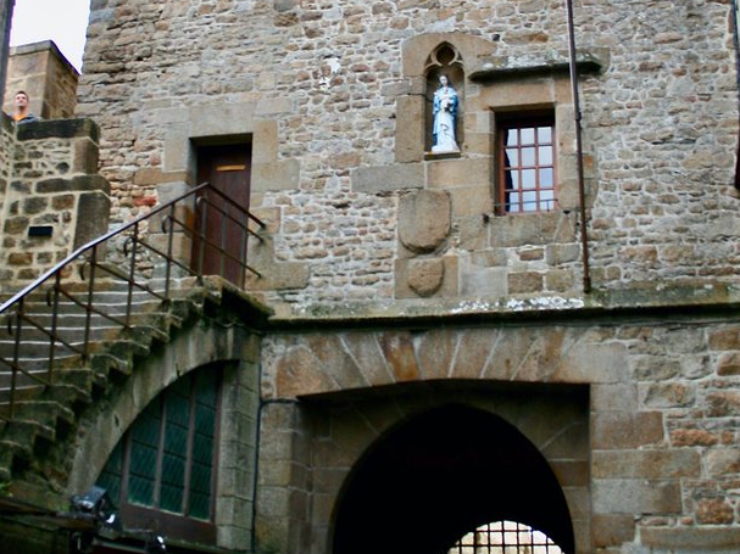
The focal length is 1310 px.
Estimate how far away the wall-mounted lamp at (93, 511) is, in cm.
692.6
